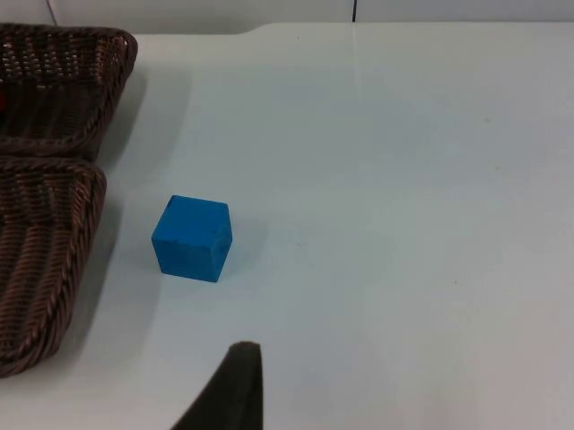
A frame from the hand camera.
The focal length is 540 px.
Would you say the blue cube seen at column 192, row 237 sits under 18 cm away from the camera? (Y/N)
N
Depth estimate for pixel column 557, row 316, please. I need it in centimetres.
About 44.3 cm.
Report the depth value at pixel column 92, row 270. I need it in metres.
I'd estimate 0.476 m.
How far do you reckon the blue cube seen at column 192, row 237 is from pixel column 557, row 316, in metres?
Around 0.299 m, point to point.
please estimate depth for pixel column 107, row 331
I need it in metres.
Somewhere near 0.438 m.
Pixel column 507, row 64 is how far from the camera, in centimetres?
Its depth is about 66.7 cm.
